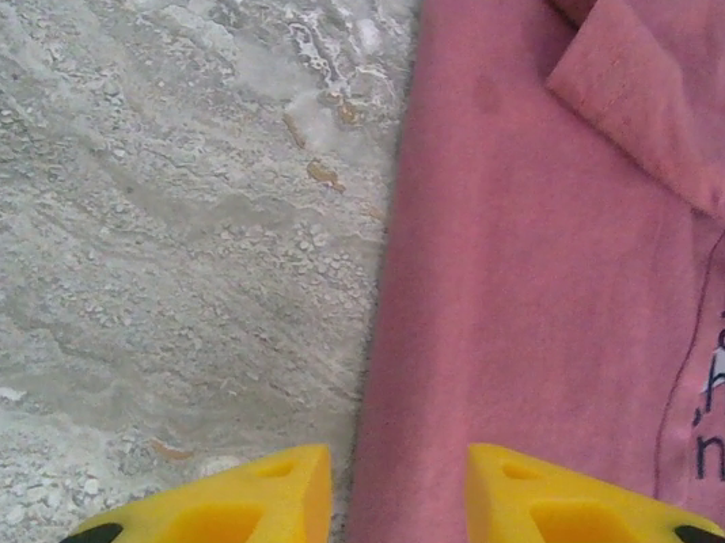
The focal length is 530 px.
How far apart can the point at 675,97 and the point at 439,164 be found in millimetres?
84

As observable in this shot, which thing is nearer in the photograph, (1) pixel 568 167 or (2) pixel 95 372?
(2) pixel 95 372

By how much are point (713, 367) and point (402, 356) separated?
0.106m

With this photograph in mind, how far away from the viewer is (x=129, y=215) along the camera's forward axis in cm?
13.6

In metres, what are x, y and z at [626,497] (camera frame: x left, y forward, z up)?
(-0.035, 0.068, -0.030)

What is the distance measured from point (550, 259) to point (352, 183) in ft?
0.210

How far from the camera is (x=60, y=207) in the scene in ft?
0.434

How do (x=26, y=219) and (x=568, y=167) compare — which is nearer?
(x=26, y=219)

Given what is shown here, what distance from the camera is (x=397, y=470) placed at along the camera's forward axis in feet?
0.462

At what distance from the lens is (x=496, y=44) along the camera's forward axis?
16.4 centimetres

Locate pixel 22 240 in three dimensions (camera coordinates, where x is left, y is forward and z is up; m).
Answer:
(0.081, 0.130, 0.007)

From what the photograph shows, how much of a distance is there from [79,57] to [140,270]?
57mm

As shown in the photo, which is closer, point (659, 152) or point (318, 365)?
point (318, 365)

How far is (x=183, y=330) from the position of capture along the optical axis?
0.443ft

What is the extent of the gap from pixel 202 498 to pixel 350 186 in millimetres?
96

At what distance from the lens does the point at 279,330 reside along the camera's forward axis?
140 millimetres

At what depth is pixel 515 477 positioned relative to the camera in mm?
76

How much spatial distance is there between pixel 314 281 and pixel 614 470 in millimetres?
105

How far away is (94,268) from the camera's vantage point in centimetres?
13.2

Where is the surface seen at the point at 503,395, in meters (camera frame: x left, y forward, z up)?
(-0.040, 0.151, -0.036)

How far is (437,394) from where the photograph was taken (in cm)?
14.5
